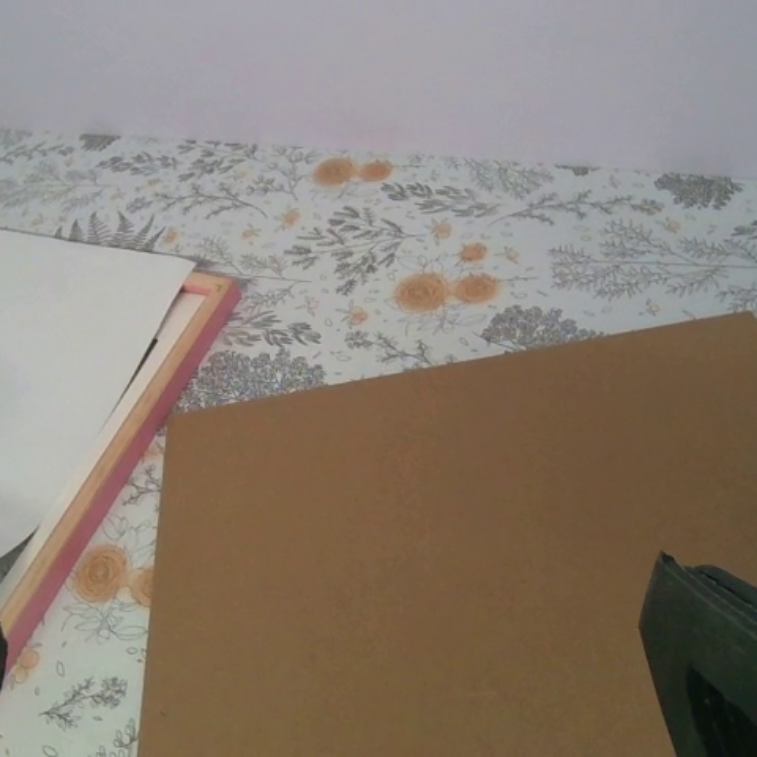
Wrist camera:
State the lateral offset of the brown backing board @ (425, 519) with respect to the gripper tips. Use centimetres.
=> right 6.1
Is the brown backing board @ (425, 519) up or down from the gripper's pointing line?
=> down
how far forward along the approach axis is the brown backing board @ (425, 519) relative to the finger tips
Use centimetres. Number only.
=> 26.5
